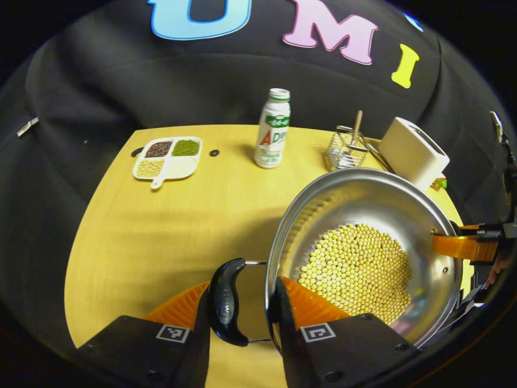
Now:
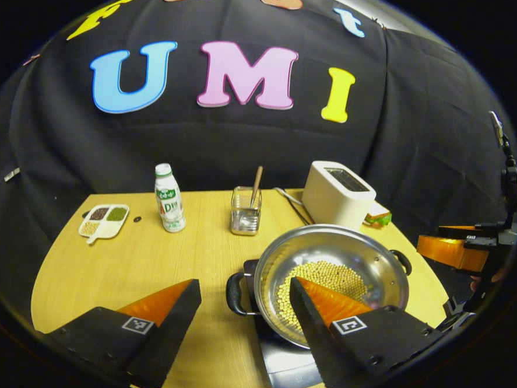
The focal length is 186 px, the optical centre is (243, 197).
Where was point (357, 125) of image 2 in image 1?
[416, 94]
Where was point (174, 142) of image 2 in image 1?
[253, 74]
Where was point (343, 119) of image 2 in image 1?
[407, 85]
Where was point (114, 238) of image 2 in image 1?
[190, 178]
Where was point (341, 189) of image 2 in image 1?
[429, 148]
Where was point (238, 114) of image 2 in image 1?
[322, 59]
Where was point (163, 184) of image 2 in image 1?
[279, 109]
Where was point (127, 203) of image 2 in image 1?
[196, 134]
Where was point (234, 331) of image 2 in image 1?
hidden
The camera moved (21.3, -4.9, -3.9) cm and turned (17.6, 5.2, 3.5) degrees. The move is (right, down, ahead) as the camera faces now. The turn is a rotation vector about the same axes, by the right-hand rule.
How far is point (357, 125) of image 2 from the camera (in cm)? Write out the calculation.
In image 1: (416, 94)
Lens distortion: too large to triangulate
Depth ≈ 71.3 cm
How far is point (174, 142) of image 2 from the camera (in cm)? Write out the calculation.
In image 1: (253, 74)
Lens distortion: too large to triangulate
Depth ≈ 62.6 cm
